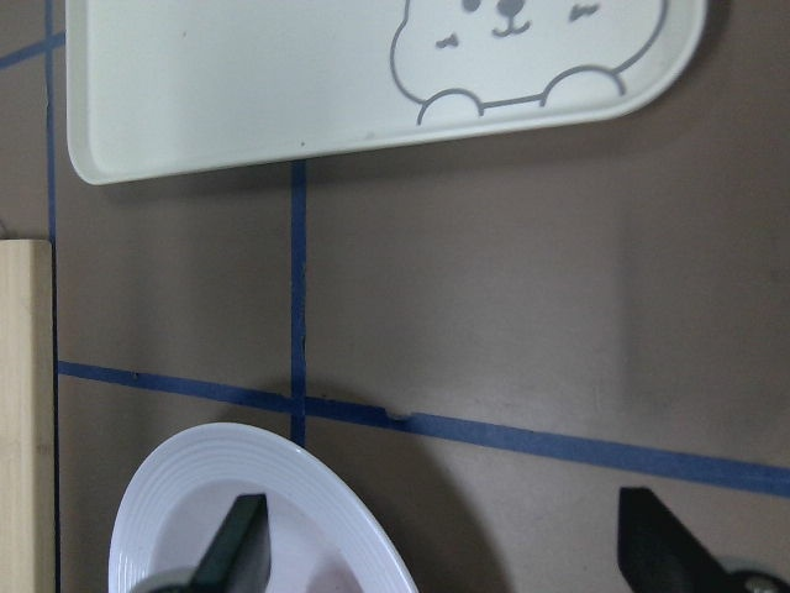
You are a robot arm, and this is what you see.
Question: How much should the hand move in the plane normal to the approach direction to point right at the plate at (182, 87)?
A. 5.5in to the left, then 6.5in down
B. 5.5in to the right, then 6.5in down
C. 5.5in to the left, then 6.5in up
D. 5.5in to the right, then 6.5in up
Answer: C

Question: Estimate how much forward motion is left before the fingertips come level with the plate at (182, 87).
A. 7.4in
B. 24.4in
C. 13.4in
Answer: A

